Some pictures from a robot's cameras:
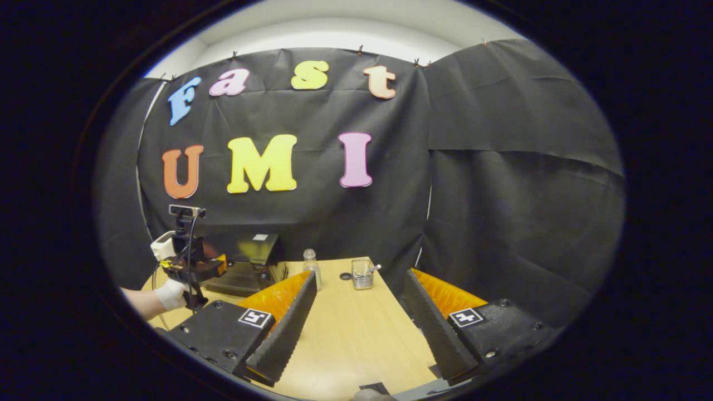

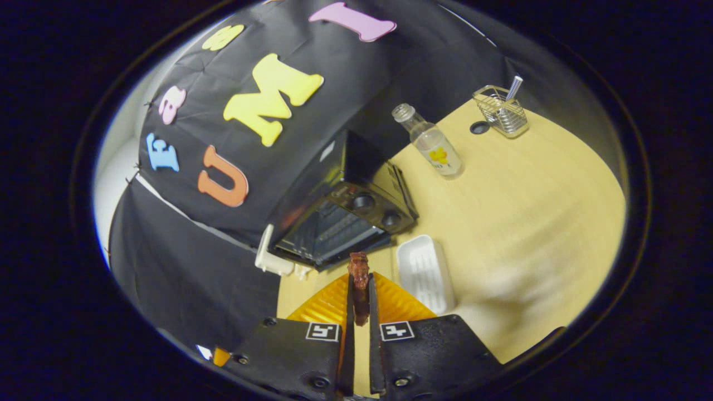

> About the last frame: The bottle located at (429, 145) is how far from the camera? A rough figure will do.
11 inches
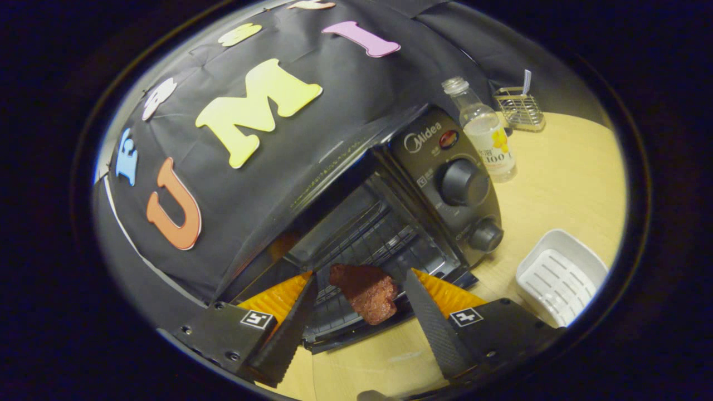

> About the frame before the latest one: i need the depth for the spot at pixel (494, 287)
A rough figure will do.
7 inches
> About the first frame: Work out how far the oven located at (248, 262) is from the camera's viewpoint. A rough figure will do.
17 inches
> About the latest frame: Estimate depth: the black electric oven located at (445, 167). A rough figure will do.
4 inches
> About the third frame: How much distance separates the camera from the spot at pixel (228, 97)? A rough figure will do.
13 inches
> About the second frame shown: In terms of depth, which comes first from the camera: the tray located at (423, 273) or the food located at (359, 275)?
the food
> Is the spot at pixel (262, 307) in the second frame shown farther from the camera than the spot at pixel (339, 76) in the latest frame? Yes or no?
yes
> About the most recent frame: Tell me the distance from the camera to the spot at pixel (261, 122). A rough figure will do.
15 inches
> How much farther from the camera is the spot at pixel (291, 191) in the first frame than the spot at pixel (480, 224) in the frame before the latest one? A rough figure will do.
20 inches
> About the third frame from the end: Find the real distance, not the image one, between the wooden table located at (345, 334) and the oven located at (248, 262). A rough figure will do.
15 inches
